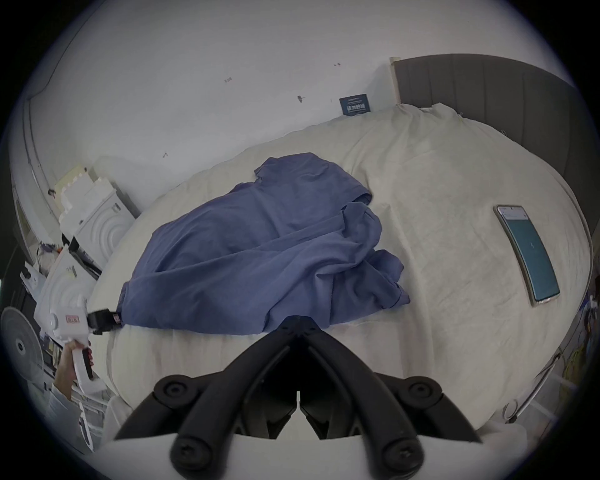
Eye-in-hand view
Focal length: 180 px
In terms of depth, which comes first from the camera: the surface at 347,358 or the surface at 210,224?
Answer:
The surface at 347,358
From the camera's point of view, is the surface at 426,165 more than 0.2 m away?
Answer:
Yes
how far is it the surface at 150,182 to the surface at 347,358
Use m. No need to be exact.
Answer:
1.64 m
Relative to the camera, is the surface at 300,160 farther off than the surface at 381,287?
Answer:
Yes
Going by depth from the camera, is the surface at 385,204 the nearer one relative to the surface at 150,182?
Answer:
Yes
